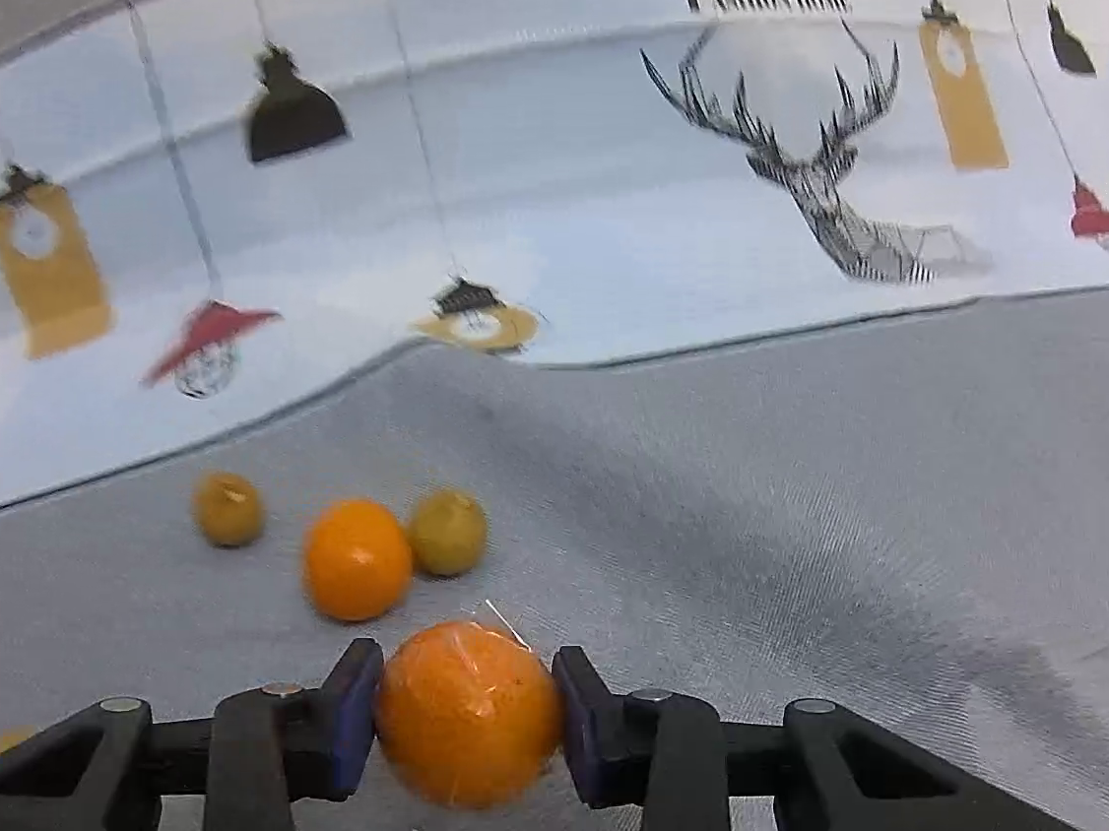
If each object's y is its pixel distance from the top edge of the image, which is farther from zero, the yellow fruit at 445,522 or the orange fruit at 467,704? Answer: the orange fruit
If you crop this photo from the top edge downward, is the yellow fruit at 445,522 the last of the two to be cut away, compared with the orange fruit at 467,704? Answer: no
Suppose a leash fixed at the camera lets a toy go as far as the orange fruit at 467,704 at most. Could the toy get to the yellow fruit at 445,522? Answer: no
